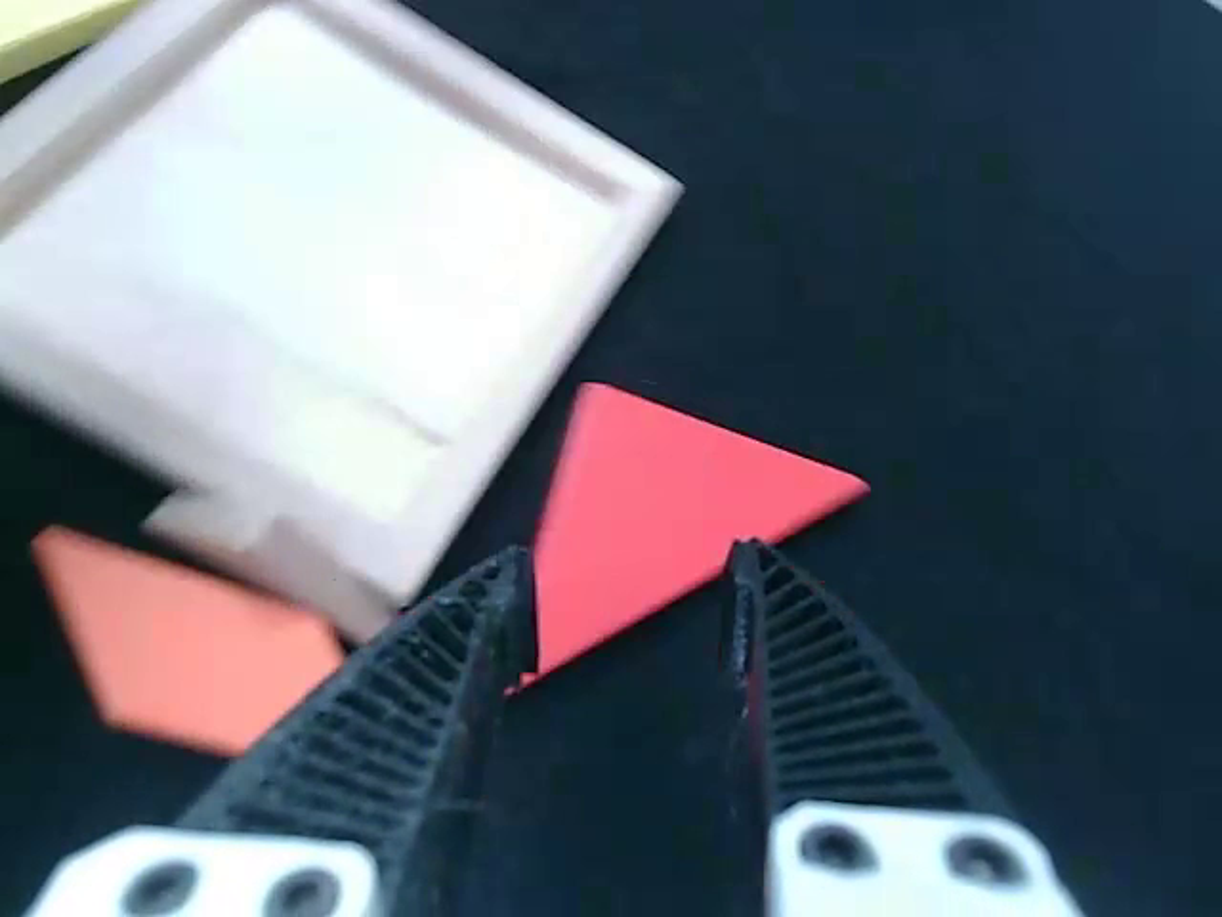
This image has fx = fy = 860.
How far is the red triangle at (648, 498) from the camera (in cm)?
18.1
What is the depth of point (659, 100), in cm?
23.2
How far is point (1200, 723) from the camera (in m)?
0.201
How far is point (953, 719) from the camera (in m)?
0.185
